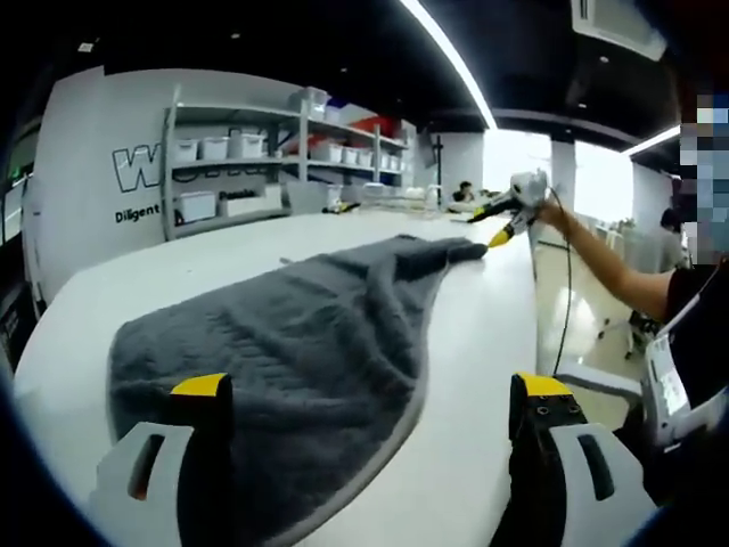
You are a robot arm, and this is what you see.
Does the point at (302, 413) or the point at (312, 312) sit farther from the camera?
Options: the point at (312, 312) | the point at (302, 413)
the point at (312, 312)
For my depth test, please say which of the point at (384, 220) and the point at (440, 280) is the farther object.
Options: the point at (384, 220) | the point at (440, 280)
the point at (384, 220)
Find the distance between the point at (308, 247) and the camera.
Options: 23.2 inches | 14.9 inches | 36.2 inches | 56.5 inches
23.2 inches
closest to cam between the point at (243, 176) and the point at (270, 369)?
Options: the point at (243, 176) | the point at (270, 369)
the point at (270, 369)
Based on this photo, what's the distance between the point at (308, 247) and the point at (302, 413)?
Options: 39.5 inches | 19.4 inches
19.4 inches
